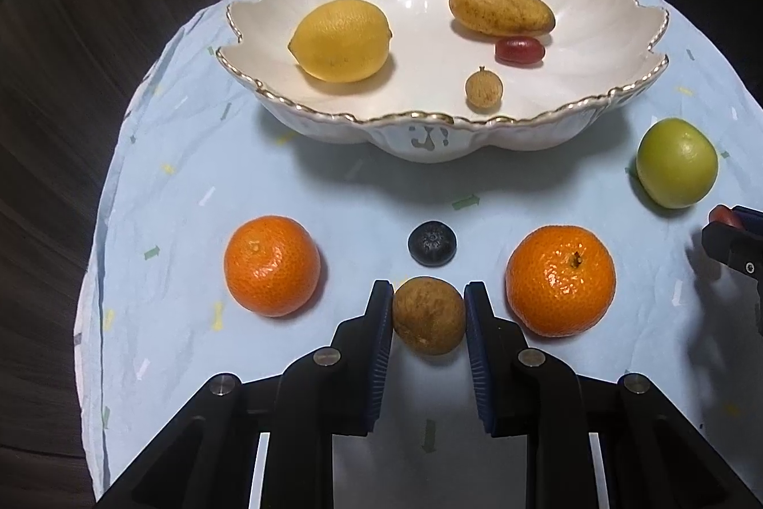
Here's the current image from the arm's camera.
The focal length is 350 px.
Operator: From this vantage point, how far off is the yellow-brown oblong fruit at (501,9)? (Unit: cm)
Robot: Approximately 20.7 cm.
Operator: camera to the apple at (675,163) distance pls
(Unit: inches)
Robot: Approximately 5.5 in.
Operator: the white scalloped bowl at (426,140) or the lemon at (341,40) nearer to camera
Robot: The white scalloped bowl.
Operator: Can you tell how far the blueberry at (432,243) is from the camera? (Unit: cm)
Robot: Approximately 15.6 cm.
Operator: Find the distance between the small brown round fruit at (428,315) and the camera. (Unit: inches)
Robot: Approximately 4.3 in.
